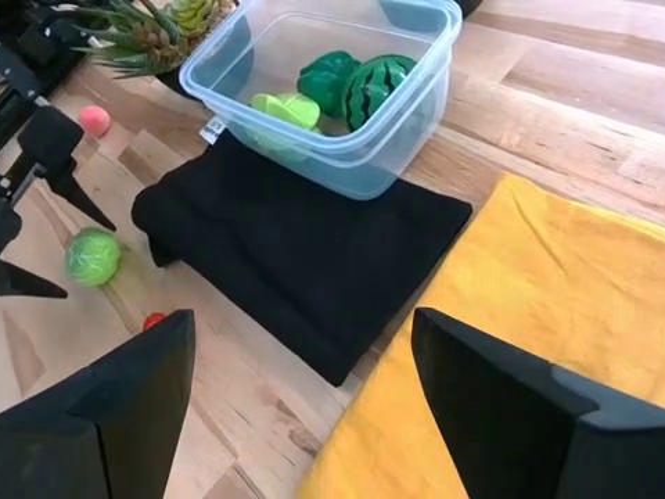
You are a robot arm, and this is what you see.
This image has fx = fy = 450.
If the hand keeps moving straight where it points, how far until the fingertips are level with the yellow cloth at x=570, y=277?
Something like 126 mm.

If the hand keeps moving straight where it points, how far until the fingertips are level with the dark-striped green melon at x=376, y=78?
Something like 213 mm.

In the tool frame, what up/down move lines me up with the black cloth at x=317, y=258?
Go 59 mm down.

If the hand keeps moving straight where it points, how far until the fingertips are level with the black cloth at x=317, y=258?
Something like 194 mm.

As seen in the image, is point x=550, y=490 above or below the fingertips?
Point x=550, y=490 appears below the fingertips in the image.

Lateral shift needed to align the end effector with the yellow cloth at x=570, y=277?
154 mm to the right or so.

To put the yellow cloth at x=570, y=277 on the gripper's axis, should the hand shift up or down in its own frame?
It's down in the gripper's frame.

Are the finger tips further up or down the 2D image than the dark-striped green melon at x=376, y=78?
In the 2D image, the finger tips appear further down.

